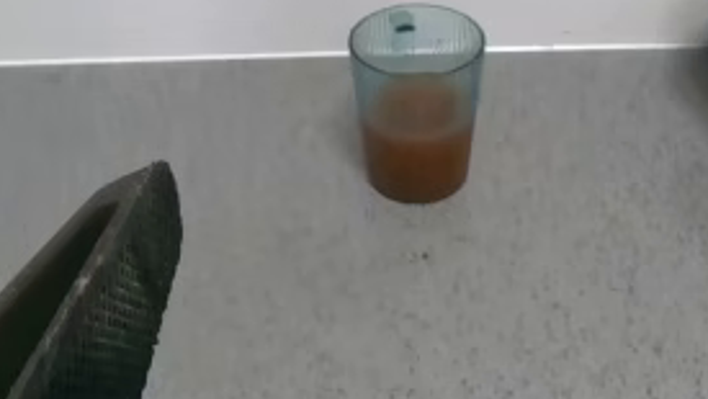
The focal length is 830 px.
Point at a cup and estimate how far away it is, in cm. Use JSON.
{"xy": [415, 42], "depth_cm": 55.6}
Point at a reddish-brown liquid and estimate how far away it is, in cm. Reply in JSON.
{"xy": [420, 117], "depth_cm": 50.7}
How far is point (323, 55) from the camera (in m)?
0.696
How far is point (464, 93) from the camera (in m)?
0.505
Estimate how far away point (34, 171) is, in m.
0.592
